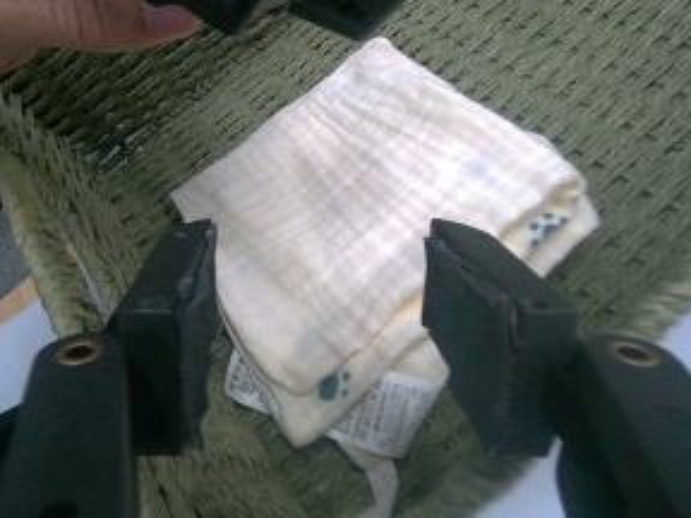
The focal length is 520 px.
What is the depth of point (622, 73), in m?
0.240
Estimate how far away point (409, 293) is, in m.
0.195
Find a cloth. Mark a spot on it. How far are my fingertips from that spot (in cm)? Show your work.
Where the fingertips would meet: at (318, 260), depth ~ 11.2 cm
Cloth: at (370, 205), depth ~ 22.4 cm
Forward = object depth - fingertip depth = 22.4 - 11.2 = 11.2 cm
Right of the fingertips ~ 3.1 cm
Down from the fingertips ~ -1.7 cm
Total distance = sqrt(forward**2 + right**2 + down**2) = sqrt(11.2**2 + 3.1**2 + (-1.7)**2) = 11.7 cm
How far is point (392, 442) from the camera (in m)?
0.185
